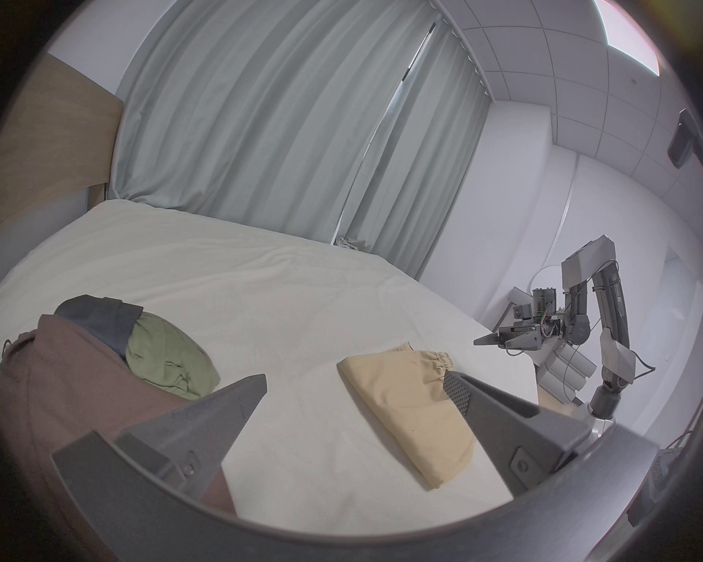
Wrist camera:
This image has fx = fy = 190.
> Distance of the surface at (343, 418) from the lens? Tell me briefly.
The depth of the surface at (343, 418) is 23.9 cm.
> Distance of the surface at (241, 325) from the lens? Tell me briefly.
The depth of the surface at (241, 325) is 31.8 cm.
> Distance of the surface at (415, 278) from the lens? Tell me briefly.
The depth of the surface at (415, 278) is 231.9 cm.
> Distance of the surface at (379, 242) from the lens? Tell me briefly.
The depth of the surface at (379, 242) is 176.9 cm.
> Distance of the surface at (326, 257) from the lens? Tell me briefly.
The depth of the surface at (326, 257) is 100.5 cm.
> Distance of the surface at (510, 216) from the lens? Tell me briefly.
The depth of the surface at (510, 216) is 165.8 cm.
